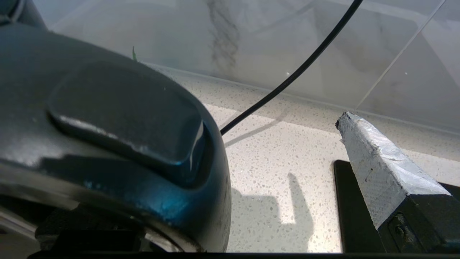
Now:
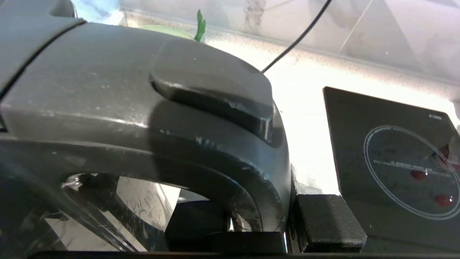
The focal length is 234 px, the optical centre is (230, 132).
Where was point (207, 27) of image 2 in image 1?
[157, 67]
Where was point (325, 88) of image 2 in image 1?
[335, 163]
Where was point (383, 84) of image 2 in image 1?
[427, 153]
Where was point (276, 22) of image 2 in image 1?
[258, 63]
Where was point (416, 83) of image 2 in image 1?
out of view
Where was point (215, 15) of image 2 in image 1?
[165, 51]
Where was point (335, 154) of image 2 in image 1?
out of view
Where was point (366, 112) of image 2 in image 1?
hidden
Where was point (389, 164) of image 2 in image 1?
out of view
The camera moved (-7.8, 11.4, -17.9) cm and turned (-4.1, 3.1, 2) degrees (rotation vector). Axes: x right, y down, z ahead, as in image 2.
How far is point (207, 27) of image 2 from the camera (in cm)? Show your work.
Same point in image 1: (157, 67)
Lens distortion: small
Without the rotation = (157, 67) rotated by (4.1, -3.1, -2) degrees = (138, 50)
Parallax in x = 138 - 207 = -69 px
Pixels from centre = 138 - 230 = -92 px
Depth = (focal length * move right - pixels from centre * move ahead) / parallax = (234 * (-7.8) - (-92) * (-17.9)) / (-69) = (-1825.2 - 1646.8) / (-69) = -3472 / (-69) = 50.3 cm
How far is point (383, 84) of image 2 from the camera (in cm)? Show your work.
Same point in image 1: (427, 153)
Lens distortion: small
Without the rotation = (427, 153) rotated by (4.1, -3.1, -2) degrees = (406, 129)
Parallax in y = 129 - 84 = 45 px
Pixels from centre = 129 - 132 = -3 px
Depth = (focal length * move down - pixels from centre * move ahead) / parallax = (234 * 11.4 - (-3) * (-17.9)) / 45 = (2667.6 - 53.7) / 45 = 2613.9 / 45 = 58.1 cm
